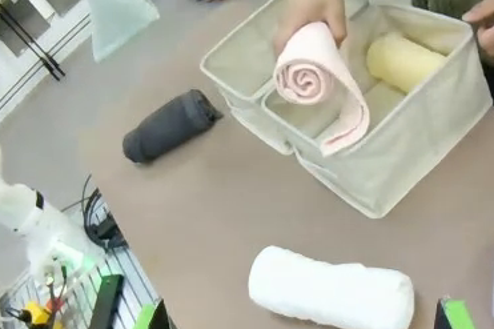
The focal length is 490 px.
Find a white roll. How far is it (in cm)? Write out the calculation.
Location: (354, 297)
Opposite edges: (324, 324), (339, 265)
Size in the image = √((339 - 324)² + (324 - 265)²) = 61 px
True size ≈ 7.6 cm
Depth = focal length · true size / size in the image = 490 · 7.6 / 61 = 61.0 cm
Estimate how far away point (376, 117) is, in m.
0.805
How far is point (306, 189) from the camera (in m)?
0.779
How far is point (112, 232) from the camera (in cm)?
113.9
